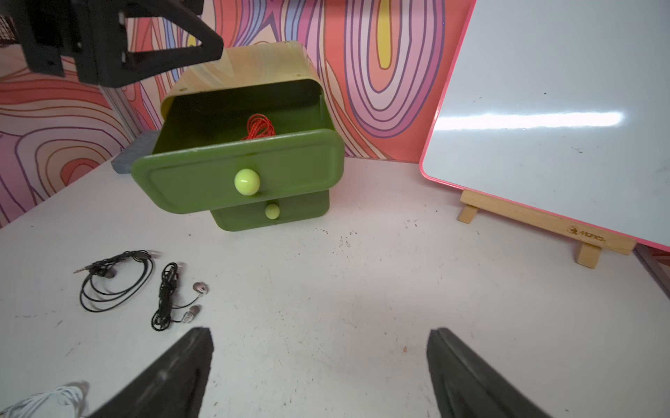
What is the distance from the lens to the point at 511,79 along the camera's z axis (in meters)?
0.34

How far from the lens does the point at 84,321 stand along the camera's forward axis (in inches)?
13.02

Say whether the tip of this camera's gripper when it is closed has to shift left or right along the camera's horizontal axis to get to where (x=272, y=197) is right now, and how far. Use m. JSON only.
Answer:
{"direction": "left", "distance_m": 0.060}

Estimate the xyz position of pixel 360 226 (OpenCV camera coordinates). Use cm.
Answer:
(6.6, 3.0, 41.6)

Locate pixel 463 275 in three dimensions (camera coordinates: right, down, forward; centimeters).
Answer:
(20.3, 9.0, 33.8)

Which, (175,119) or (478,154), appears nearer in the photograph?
(175,119)

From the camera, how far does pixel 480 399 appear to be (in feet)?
0.21

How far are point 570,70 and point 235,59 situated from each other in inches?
18.42

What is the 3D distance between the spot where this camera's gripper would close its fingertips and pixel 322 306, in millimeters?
238

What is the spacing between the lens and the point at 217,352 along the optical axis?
0.955 ft

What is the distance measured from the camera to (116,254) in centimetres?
41.5

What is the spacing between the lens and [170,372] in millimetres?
71

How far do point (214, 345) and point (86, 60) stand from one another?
29.1 centimetres

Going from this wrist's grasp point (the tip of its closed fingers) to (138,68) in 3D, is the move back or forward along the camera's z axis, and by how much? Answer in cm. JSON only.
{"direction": "forward", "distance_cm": 7.0}

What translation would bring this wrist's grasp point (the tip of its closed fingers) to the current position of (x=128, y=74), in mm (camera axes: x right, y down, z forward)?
(-135, -137, 66)

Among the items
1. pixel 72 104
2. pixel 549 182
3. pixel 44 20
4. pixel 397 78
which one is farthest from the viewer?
pixel 72 104

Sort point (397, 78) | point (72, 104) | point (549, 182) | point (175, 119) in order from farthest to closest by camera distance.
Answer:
point (72, 104) > point (397, 78) > point (549, 182) > point (175, 119)

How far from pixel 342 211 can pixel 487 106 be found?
278 mm

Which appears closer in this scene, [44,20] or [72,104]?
[44,20]

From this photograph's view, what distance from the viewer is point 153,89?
65.5cm

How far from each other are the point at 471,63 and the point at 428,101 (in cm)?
12.6

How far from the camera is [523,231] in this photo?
38.2cm

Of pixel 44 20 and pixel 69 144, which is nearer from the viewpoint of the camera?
pixel 44 20

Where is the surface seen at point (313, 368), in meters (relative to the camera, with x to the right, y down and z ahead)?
(-0.011, 0.173, 0.271)

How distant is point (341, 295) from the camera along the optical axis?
1.085 ft

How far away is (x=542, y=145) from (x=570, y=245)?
15.5 centimetres

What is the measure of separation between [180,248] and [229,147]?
278 mm
